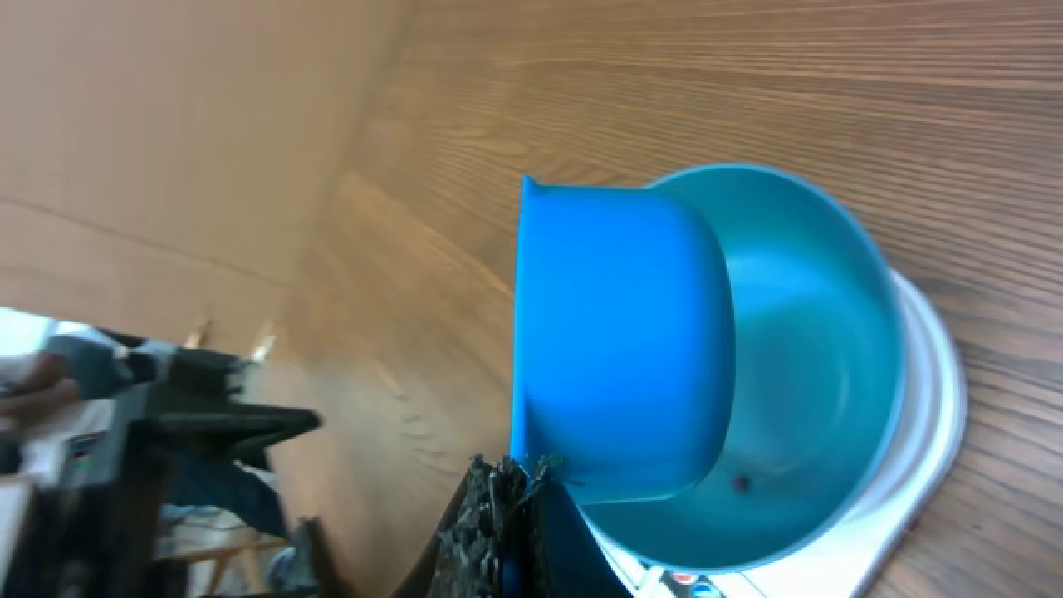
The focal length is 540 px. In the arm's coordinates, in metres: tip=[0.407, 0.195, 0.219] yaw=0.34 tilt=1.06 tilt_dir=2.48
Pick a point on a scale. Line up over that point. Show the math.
Scale: pixel (827, 572)
Spot straight below the gripper: (819, 511)
Error right in the image ≈ -0.016 m
Error up in the image ≈ -0.023 m
Image right, in the arm's axes = (cos(yaw), sin(yaw)) = (cos(0.34), sin(0.34)) = (0.943, 0.333)
Image up, in the arm's axes = (-sin(yaw), cos(yaw)) = (-0.333, 0.943)
Move = error right × image right + error up × image up = -0.016 × (0.943, 0.333) + (-0.023) × (-0.333, 0.943) = (-0.007, -0.027) m
Goal = tip + move = (0.407, 0.195) + (-0.007, -0.027) = (0.400, 0.168) m
Distance to move = √((-0.007)² + (-0.027)²) = 0.028 m
Lined up before moving (within 0.02 m)? 0.028 ≥ 0.02, so no
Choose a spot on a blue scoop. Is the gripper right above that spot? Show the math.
Blue scoop: pixel (640, 376)
Spot straight below the gripper: (819, 511)
Error right in the image ≈ 0.012 m (measured in the arm's xy plane; from this camera angle, the point appears left of the landing spot)
Error up in the image ≈ 0.023 m
Image right, in the arm's axes = (cos(yaw), sin(yaw)) = (cos(0.34), sin(0.34)) = (0.943, 0.333)
Image up, in the arm's axes = (-sin(yaw), cos(yaw)) = (-0.333, 0.943)
Move = error right × image right + error up × image up = 0.012 × (0.943, 0.333) + 0.023 × (-0.333, 0.943) = (0.004, 0.026) m
Goal = tip + move = (0.407, 0.195) + (0.004, 0.026) = (0.411, 0.221) m
Distance to move = √(0.004² + 0.026²) = 0.026 m
Lined up (within 0.02 m)? 0.026 ≥ 0.02, so no
